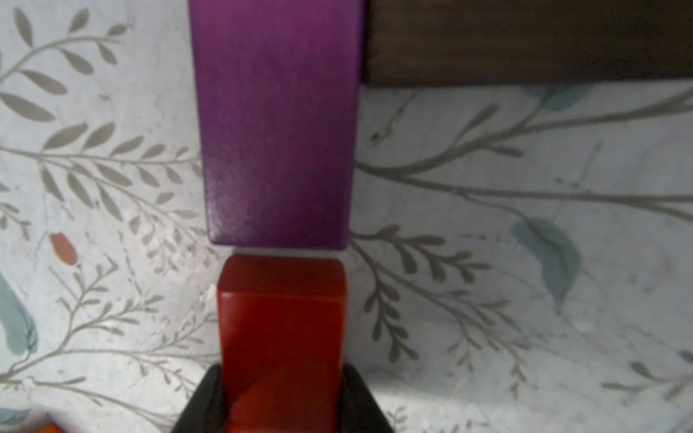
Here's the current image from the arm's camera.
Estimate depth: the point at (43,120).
2.5 in

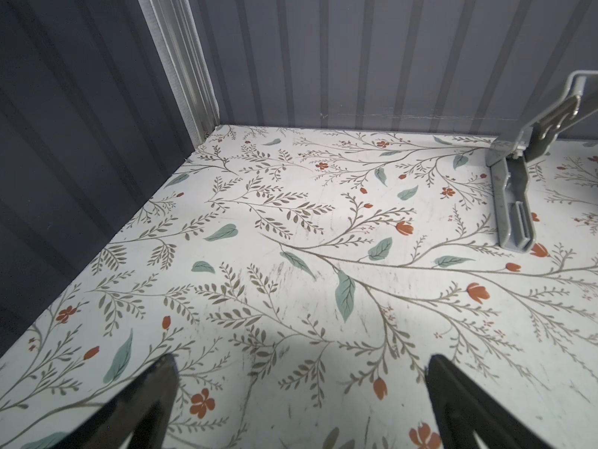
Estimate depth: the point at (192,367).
6.6 in

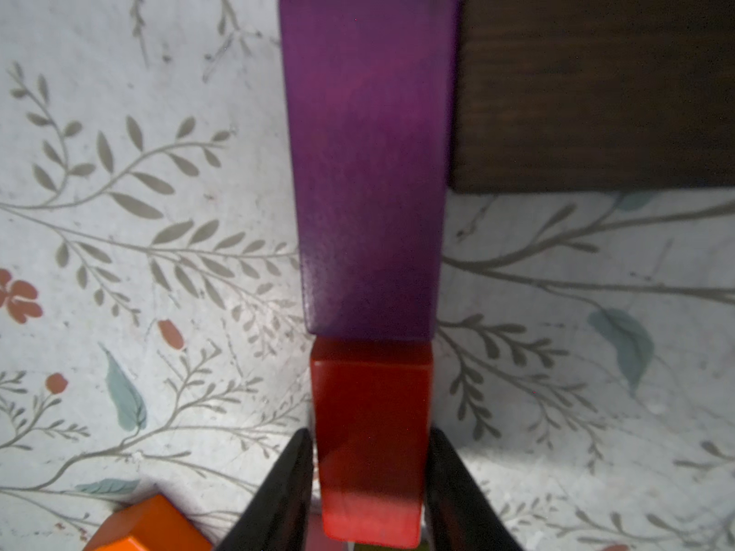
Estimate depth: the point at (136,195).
3.0 in

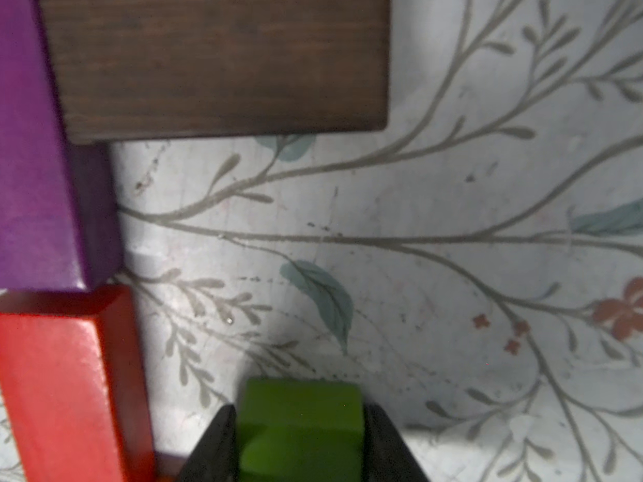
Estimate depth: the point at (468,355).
3.6 in

